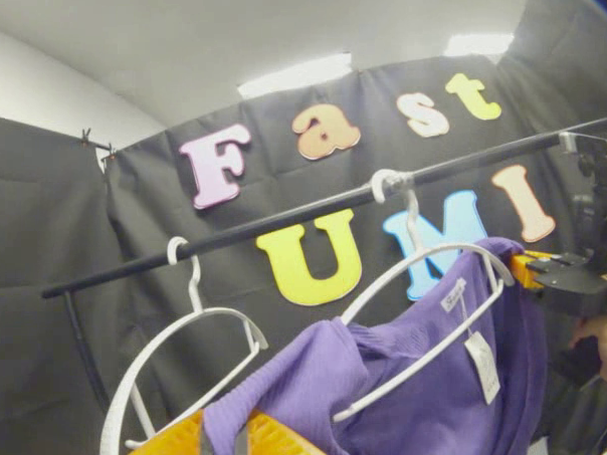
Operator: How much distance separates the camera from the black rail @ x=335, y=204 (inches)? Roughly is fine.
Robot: 13 inches
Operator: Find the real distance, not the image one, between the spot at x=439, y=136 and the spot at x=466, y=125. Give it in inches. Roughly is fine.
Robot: 5 inches
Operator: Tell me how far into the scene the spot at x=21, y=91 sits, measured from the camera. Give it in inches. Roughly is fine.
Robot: 42 inches
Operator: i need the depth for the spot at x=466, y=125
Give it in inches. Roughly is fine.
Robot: 37 inches
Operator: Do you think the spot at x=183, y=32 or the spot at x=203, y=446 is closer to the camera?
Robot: the spot at x=203, y=446
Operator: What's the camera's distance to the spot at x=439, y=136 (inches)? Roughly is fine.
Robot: 38 inches
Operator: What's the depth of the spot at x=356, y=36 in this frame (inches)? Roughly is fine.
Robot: 99 inches
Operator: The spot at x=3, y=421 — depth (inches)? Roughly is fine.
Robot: 14 inches
